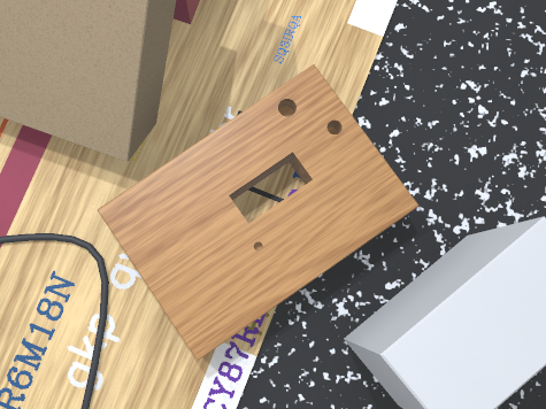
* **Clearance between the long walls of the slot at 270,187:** 16 mm
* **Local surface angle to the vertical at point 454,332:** 90°
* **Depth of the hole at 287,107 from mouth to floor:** 10 mm
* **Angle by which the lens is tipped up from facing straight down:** 9°
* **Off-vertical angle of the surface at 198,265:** 90°
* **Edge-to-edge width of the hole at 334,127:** 7 mm
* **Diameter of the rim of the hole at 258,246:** 4 mm
